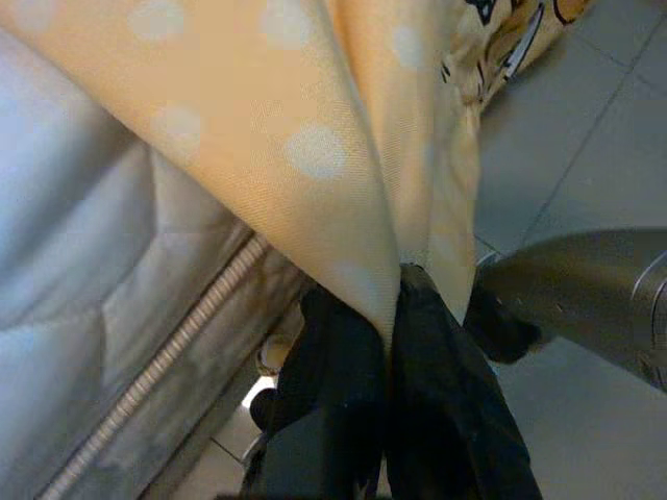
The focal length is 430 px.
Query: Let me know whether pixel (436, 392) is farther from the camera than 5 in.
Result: no
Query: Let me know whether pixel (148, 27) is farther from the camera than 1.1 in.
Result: yes
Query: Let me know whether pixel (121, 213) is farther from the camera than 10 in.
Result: no
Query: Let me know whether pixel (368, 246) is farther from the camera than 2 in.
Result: yes
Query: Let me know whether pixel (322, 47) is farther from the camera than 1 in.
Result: yes
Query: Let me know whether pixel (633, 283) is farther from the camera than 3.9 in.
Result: yes
